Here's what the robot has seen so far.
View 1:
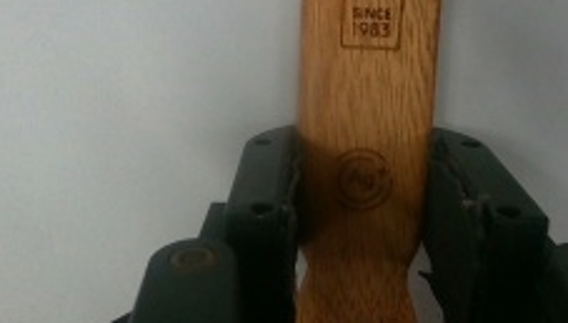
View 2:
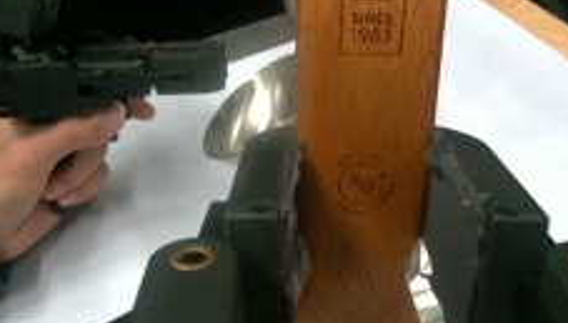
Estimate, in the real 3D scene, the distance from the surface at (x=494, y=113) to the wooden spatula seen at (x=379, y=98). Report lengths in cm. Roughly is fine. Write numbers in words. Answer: thirty-six centimetres
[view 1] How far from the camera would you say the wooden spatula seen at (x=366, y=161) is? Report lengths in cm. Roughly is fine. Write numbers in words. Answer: nine centimetres
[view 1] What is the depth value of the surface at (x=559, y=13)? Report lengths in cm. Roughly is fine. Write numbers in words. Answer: ten centimetres
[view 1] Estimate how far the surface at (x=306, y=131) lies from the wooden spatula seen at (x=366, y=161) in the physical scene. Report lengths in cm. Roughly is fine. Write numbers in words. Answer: one centimetre
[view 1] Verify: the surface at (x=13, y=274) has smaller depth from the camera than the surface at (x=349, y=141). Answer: no
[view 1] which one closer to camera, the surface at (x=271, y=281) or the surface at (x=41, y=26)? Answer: the surface at (x=271, y=281)
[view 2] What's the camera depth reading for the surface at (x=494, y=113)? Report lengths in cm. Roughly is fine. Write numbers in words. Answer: forty-two centimetres
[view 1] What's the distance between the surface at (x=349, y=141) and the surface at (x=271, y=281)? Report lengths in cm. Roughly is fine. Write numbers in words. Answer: three centimetres
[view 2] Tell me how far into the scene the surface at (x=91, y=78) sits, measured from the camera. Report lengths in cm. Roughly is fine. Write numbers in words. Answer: twenty-nine centimetres
